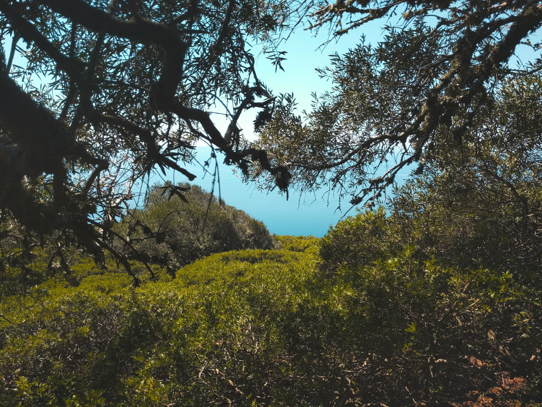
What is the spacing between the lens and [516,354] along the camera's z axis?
127 inches

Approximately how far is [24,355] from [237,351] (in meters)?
2.96

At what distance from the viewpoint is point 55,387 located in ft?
11.3

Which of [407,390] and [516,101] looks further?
[516,101]

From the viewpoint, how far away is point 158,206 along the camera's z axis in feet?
54.1

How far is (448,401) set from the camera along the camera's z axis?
3172 mm

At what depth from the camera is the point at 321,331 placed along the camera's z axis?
3266mm

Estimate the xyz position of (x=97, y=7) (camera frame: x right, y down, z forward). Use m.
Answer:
(-1.35, -1.52, 2.34)

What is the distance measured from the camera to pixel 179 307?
4.86m

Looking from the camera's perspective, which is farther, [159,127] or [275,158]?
[275,158]

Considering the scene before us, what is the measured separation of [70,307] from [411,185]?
619 cm

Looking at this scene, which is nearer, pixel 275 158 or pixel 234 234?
pixel 275 158

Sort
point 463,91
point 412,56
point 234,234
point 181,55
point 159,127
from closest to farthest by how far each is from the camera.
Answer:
point 181,55 < point 159,127 < point 463,91 < point 412,56 < point 234,234

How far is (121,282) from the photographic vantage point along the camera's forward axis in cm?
967

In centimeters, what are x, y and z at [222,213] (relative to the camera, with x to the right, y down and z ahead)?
(-256, 52, 1584)

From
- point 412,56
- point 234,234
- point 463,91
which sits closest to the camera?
point 463,91

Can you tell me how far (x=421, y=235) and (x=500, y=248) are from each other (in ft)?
3.33

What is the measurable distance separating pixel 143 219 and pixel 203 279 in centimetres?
926

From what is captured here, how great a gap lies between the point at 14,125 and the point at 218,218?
13.2m

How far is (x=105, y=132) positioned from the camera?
3.51 m

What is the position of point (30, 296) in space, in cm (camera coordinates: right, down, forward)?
(-419, 161, 527)

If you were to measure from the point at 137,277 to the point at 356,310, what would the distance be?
29.4ft

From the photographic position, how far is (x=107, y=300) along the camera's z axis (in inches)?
213
